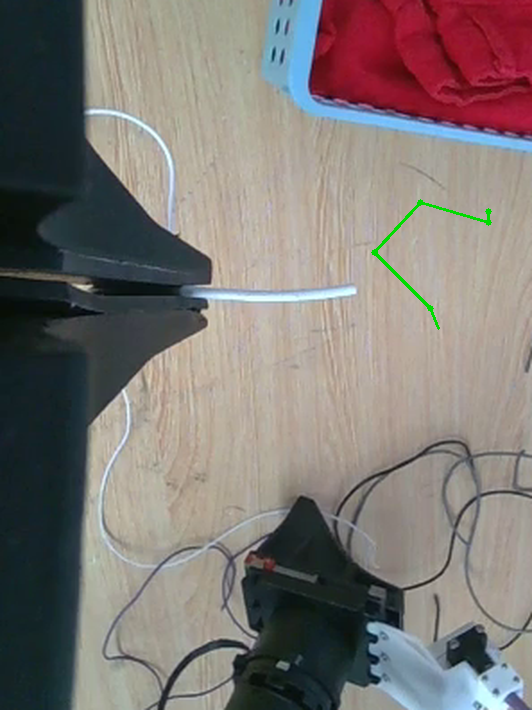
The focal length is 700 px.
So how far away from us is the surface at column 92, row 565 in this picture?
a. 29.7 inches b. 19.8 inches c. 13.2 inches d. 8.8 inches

b

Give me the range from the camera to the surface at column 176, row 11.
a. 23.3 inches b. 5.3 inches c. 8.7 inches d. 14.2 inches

d

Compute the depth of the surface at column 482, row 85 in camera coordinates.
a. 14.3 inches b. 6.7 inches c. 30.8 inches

a

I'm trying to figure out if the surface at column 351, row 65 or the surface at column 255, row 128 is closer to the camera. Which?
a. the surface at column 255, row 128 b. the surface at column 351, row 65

b

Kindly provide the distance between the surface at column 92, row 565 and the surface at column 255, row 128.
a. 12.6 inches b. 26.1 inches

a

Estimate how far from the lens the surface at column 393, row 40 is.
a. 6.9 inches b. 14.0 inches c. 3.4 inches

b

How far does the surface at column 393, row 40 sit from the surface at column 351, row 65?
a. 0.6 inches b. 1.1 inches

b

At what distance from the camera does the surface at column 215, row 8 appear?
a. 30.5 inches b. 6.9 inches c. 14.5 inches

c

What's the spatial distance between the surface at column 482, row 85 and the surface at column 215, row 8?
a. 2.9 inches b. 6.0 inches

b

